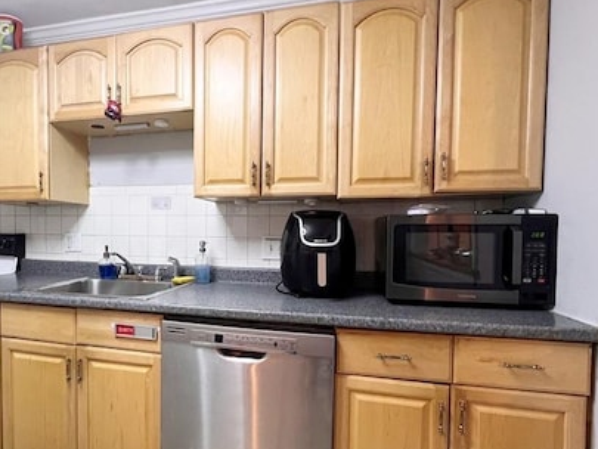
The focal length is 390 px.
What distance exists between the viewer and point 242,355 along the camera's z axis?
1.31 meters

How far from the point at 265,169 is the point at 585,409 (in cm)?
129

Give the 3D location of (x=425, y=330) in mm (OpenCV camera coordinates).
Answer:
(366, 323, 1248)

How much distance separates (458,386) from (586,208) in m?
0.65

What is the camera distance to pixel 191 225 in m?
2.04

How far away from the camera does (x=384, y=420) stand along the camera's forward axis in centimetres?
127

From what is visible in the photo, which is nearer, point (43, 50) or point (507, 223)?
point (507, 223)

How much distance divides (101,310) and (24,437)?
67 cm

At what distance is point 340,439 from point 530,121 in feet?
4.22

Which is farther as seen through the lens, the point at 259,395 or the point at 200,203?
the point at 200,203

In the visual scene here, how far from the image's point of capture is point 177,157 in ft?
6.81

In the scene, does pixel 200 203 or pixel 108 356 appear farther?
pixel 200 203

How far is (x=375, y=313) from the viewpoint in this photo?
1.32m

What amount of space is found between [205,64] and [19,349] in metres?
1.45

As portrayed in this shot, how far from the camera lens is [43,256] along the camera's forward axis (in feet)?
6.97

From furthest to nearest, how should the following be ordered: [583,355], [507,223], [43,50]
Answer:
1. [43,50]
2. [507,223]
3. [583,355]

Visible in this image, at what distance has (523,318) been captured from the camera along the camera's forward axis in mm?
1338

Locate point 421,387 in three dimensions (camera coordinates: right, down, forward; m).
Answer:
(0.36, 0.51, 1.26)

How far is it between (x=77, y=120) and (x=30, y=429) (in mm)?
1414

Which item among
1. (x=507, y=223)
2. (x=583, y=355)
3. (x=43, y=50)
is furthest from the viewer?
(x=43, y=50)

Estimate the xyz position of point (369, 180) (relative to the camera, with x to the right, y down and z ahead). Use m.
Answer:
(0.26, -0.17, 1.63)

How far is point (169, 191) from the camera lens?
2.07 metres

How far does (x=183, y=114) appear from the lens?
5.94 feet
